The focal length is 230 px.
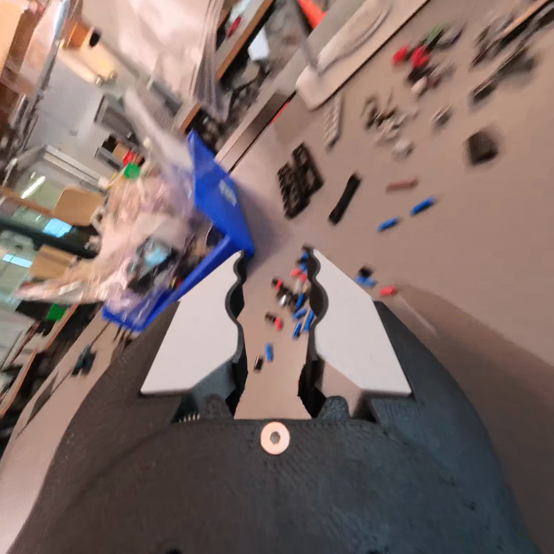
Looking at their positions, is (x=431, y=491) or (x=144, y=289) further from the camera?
(x=144, y=289)

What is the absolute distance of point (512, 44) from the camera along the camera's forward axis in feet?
0.61

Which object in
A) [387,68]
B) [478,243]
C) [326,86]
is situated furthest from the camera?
[326,86]

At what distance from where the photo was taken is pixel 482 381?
12.3cm

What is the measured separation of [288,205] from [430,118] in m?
0.16

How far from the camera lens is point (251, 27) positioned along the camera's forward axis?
1.23m

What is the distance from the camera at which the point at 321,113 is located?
0.35m

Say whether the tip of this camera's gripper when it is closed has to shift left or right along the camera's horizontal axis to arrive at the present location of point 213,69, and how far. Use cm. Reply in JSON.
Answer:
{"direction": "left", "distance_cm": 8.2}

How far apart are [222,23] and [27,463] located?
2.91 meters

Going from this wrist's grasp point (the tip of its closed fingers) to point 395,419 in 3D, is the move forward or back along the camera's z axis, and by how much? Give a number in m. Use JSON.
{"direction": "back", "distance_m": 0.096}

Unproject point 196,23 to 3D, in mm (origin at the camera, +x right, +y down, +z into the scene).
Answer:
(-95, -300, 275)

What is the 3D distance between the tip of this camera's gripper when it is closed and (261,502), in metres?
0.12

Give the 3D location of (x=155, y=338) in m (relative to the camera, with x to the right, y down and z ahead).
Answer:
(-0.040, 0.020, 0.077)

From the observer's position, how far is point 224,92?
3.83m

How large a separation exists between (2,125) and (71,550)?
26.956ft

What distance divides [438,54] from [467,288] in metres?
0.26

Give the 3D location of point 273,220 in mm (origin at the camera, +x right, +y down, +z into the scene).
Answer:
(-4, -76, 317)

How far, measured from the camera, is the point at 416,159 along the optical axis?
20.4cm

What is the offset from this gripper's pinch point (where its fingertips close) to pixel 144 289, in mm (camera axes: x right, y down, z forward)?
(-166, 31, 139)

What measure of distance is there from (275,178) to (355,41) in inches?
9.06

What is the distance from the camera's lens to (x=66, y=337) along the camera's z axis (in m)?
2.38

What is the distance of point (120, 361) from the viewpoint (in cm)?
6.9

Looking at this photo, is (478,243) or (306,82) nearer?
(478,243)

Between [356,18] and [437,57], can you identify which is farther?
[356,18]

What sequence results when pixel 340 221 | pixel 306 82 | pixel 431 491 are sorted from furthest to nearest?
pixel 306 82
pixel 340 221
pixel 431 491

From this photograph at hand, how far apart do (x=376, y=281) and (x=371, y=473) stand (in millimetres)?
157

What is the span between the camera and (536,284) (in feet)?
0.41
